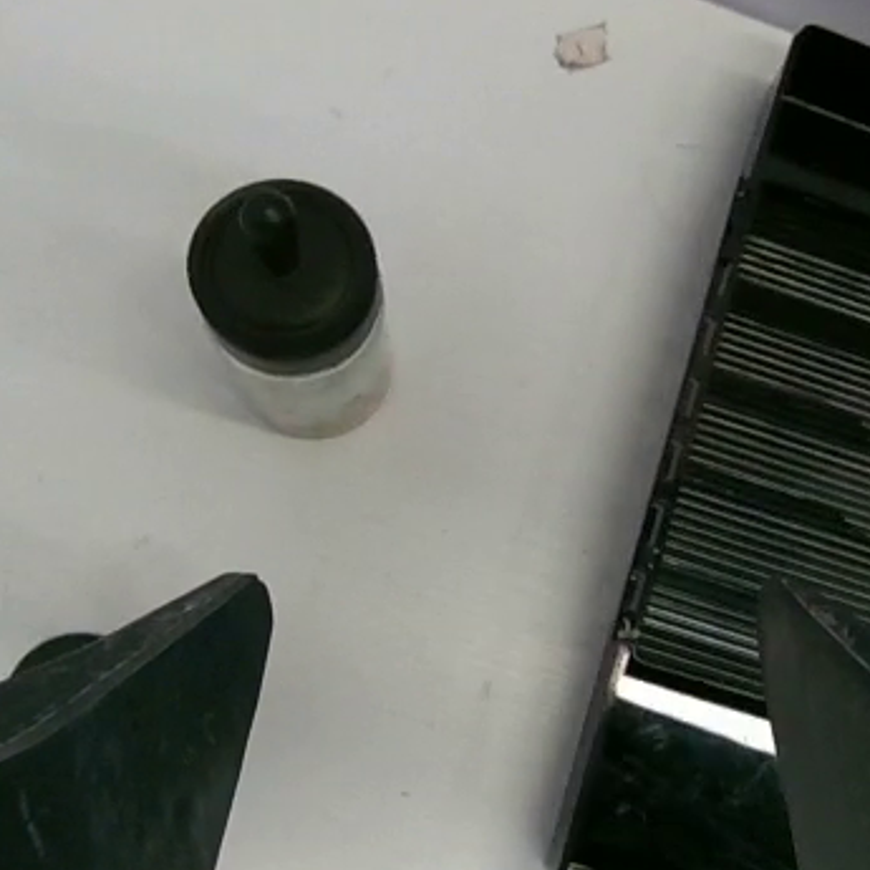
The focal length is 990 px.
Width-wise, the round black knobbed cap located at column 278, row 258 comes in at 6 cm.
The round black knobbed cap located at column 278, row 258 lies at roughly 31 cm from the camera.
